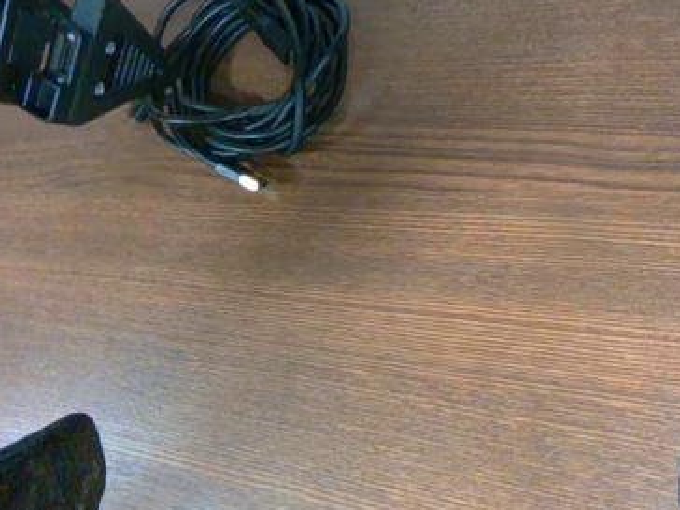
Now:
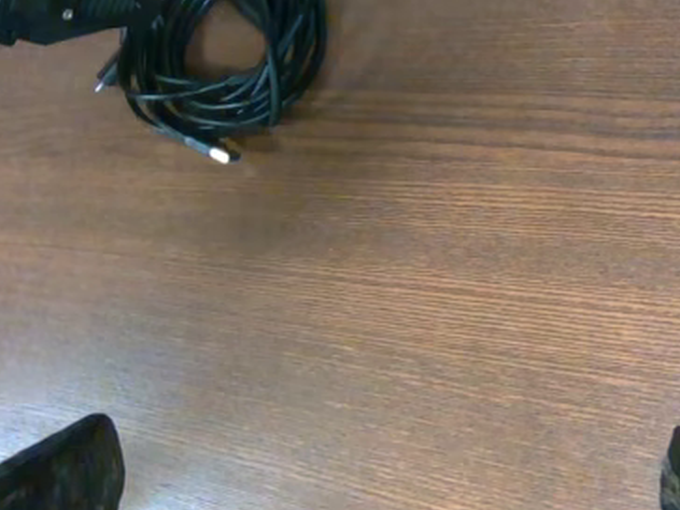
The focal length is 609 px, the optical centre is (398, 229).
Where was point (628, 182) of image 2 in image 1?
[628, 212]
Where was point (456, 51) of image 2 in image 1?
[464, 88]
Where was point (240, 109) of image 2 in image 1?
[260, 139]
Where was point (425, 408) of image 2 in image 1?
[434, 430]
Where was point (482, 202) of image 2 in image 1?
[489, 231]
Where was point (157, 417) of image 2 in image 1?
[171, 440]
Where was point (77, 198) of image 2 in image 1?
[97, 227]
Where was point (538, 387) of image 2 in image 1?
[544, 409]
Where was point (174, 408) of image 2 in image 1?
[188, 430]
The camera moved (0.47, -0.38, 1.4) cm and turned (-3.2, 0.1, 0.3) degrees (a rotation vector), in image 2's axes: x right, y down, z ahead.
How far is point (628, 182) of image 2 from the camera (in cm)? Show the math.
Match in image 1: (628, 212)
Lens distortion: small
With the camera's turn undone = (628, 212) rotated by (3.2, -0.1, -0.3) degrees = (627, 177)
Shift in y = 177 - 182 = -5 px, too small to triangulate
Estimated depth ≈ 28.3 cm
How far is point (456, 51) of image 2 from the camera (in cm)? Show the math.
Match in image 1: (464, 88)
Lens distortion: small
With the camera's turn undone = (464, 88) rotated by (3.2, -0.1, -0.3) degrees = (463, 51)
Shift in x = 463 - 456 = 7 px, too small to triangulate
Estimated depth ≈ 32.5 cm
